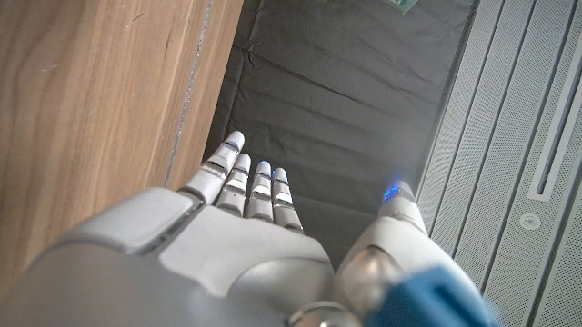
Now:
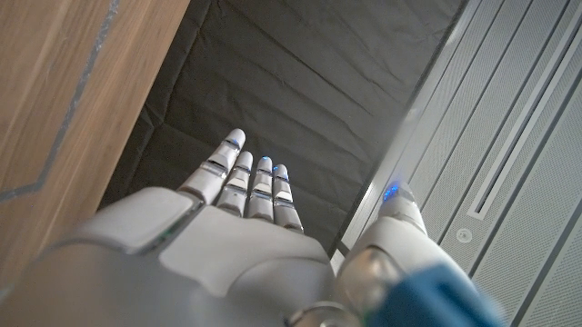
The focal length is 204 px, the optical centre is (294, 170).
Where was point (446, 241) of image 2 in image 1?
[509, 229]
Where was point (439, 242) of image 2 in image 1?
[501, 232]
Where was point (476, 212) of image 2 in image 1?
[539, 193]
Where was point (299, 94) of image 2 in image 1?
[333, 119]
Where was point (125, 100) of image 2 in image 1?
[191, 165]
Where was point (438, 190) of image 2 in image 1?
[486, 177]
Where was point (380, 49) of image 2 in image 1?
[403, 58]
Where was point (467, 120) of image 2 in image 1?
[503, 97]
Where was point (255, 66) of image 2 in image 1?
[290, 105]
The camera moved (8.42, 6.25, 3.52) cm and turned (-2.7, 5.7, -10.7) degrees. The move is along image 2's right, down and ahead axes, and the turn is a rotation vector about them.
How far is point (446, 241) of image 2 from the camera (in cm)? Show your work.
In image 1: (509, 229)
Lens distortion: small, but non-square pixels can throw off triangulation
Depth ~ 116.9 cm
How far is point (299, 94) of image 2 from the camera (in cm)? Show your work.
In image 1: (333, 119)
Lens distortion: small
With the camera's turn undone = (333, 119) rotated by (2.7, -5.7, 10.7) degrees = (322, 116)
Disparity in x = 322 - 299 = 23 px
Pixels from centre = 322 - 294 = 28 px
Depth = (focal length * move right - pixels from centre * move ahead) / disparity = (204 * 8.42 - 28 * 3.52) / 23 = (1717.68 - 98.56) / 23 = 1619.12 / 23 = 70.4 cm
